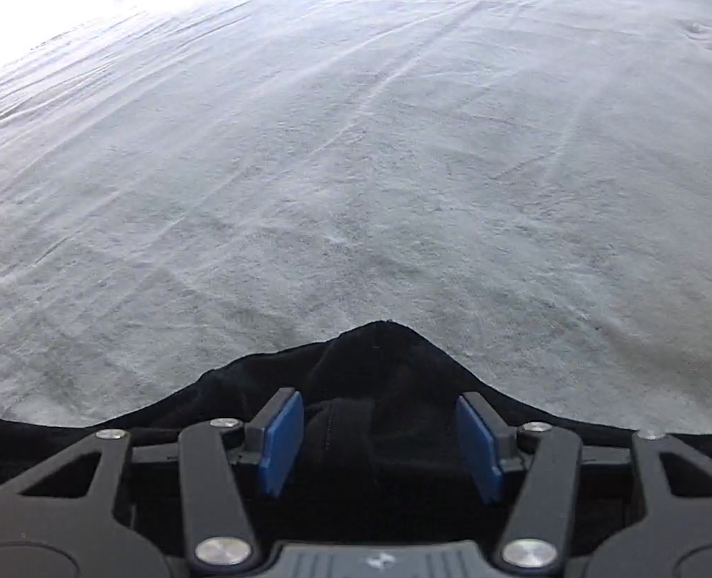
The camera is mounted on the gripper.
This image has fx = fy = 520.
Prompt: Checking: how far is the point at 675,489 from my camera right now? Use cm.
Response: 7.0 centimetres.

Prompt: depth from camera for the point at 574,62
Use cm.
Response: 44.9 centimetres.

Prompt: Would the point at 605,144 be more than 80 centimetres from the camera in this shot?
Response: No.

Prompt: Would you say the point at 275,222 or the point at 635,338 is farther from the camera?
Response: The point at 275,222.

Prompt: Guess how far the point at 301,25 is from the lens. Use cm.
Response: 64.0 centimetres.

Prompt: What's the depth of the point at 454,506 in this frame? Use cm.
Response: 15.0 centimetres.

Prompt: How far is the point at 675,489 from the point at 605,144? Use cm.
Response: 32.1 centimetres.

Prompt: Next, the distance between the point at 275,222 and the point at 301,25. Use cm.
Response: 45.4 centimetres.

